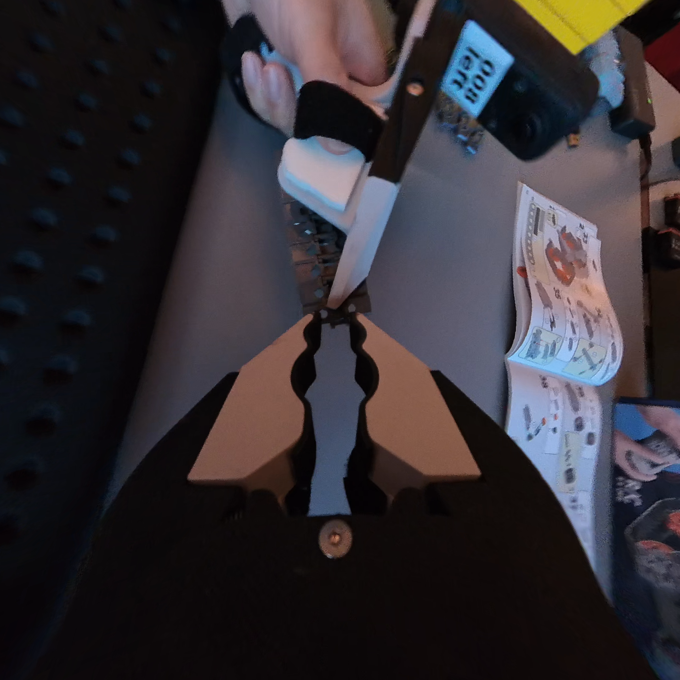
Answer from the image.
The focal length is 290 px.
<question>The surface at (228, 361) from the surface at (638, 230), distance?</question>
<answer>It comes to 516 mm.</answer>
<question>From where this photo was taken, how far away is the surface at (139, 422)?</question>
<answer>That's 155 mm.</answer>
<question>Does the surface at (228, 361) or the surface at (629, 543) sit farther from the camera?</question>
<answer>The surface at (629, 543), I'd say.</answer>
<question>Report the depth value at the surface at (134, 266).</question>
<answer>Maybe 145 mm.</answer>
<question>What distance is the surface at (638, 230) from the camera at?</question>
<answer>Estimated at 368 mm.</answer>
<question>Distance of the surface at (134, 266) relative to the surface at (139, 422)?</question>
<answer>The distance is about 83 mm.</answer>
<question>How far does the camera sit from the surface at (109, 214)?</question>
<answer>Depth: 142 mm.</answer>
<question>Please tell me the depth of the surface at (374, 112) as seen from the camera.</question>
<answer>131 mm from the camera.</answer>
